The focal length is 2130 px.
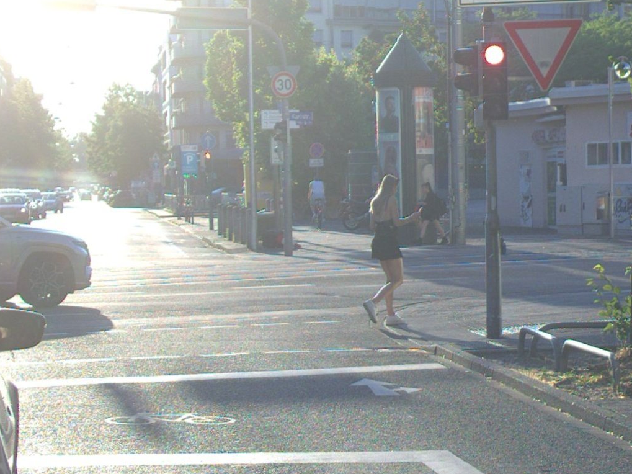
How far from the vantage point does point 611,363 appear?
738 inches

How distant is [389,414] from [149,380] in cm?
322

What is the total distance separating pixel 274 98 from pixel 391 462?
4769cm

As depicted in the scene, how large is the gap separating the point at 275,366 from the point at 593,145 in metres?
40.2

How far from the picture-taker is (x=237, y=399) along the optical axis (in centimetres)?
1615

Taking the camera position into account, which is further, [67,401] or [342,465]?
[67,401]

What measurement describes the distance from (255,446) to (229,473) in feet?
4.52

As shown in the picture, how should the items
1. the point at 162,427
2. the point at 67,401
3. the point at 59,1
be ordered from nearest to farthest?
the point at 162,427, the point at 67,401, the point at 59,1

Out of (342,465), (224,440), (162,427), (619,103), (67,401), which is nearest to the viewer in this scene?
(342,465)

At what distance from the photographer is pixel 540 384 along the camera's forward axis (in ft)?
55.0

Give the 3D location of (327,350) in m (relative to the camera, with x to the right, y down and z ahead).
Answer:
(0.11, 1.11, 20.96)

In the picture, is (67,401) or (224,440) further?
(67,401)

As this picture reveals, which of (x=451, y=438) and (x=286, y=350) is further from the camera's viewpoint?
(x=286, y=350)

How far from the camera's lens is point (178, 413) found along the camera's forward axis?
49.5 feet

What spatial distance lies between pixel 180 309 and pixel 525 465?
53.1ft

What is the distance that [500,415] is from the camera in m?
15.0

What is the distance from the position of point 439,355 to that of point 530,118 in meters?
49.0

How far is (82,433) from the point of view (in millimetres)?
13759

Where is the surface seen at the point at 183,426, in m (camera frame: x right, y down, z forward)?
(-0.88, 1.25, 14.24)

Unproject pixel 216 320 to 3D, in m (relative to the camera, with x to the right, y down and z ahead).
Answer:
(-1.20, 1.00, 25.73)

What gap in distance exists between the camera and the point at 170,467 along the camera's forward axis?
12131 mm

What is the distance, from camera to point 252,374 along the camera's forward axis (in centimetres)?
1839

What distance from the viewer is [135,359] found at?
1998 centimetres
